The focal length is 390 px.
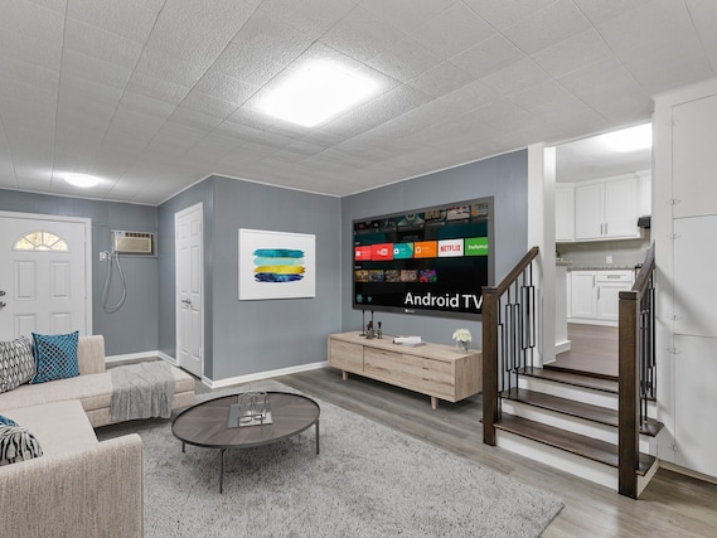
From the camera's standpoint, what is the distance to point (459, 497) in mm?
2232

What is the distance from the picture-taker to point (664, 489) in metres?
2.33

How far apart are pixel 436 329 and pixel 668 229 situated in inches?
93.9

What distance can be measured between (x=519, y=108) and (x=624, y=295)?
1.46m

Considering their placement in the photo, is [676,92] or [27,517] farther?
[676,92]

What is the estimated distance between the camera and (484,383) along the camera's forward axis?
303 cm

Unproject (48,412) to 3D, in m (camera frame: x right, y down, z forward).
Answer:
(-2.05, 0.95, 2.56)

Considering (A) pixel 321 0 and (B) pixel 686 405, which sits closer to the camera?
(A) pixel 321 0

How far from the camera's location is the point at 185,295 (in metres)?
5.30

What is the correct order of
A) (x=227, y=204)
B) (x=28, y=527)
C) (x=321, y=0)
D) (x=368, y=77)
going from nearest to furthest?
1. (x=28, y=527)
2. (x=321, y=0)
3. (x=368, y=77)
4. (x=227, y=204)

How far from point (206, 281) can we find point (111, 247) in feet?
7.94

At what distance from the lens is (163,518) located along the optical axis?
6.71 ft

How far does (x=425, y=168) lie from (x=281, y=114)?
196 cm

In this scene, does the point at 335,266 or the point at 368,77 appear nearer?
the point at 368,77

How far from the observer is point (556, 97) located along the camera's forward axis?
2595 millimetres

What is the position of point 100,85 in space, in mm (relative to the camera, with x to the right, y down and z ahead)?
(-1604, -1143, 2401)

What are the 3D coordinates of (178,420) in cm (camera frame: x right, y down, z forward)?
(-122, 103, 262)

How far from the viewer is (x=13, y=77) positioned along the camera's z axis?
7.57ft

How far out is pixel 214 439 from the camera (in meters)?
2.33

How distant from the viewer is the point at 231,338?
463cm

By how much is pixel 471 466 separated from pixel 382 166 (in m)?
3.00

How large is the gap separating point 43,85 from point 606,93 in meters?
3.60

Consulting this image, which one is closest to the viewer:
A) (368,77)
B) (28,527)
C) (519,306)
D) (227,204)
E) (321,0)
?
(28,527)
